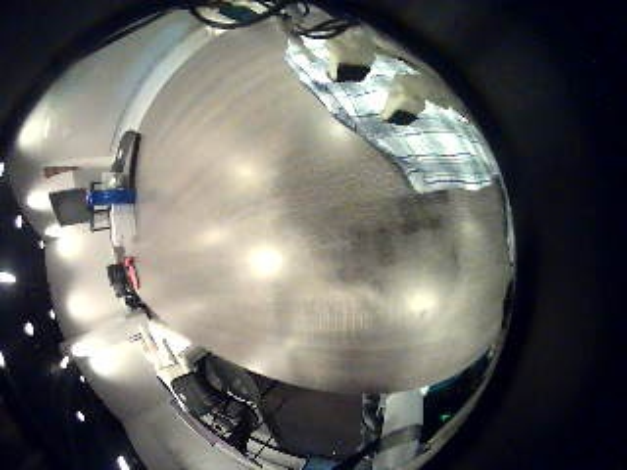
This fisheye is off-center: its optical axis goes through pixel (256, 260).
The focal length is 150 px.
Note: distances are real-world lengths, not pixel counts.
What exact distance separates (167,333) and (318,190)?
6.819 ft

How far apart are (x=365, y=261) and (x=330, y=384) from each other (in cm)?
19.9

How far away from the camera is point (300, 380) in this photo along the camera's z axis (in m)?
0.20

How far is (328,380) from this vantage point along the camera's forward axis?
17.1cm

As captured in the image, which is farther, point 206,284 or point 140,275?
point 140,275

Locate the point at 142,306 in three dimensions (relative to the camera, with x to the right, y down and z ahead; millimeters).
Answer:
(-3307, 1347, 3511)

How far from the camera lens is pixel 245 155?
0.600 feet

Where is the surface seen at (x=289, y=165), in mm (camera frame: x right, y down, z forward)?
(40, -114, 154)

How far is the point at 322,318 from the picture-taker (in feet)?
0.54

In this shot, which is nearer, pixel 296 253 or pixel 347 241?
pixel 347 241

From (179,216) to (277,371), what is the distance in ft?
1.24

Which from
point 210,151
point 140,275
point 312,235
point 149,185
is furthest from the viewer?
point 140,275

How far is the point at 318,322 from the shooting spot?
0.555ft

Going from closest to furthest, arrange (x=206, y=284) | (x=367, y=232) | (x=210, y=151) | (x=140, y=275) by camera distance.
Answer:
(x=367, y=232) < (x=210, y=151) < (x=206, y=284) < (x=140, y=275)

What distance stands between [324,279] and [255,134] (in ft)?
0.71

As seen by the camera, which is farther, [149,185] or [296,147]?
[149,185]

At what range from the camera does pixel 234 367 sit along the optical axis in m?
0.91

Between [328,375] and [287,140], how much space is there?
0.33 m

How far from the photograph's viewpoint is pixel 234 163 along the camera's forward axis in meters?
0.20

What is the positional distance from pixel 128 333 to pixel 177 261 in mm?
4484

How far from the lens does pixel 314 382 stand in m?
0.18

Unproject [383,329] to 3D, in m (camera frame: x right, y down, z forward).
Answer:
(0.147, 0.080, 0.123)

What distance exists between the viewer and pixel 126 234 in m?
0.52
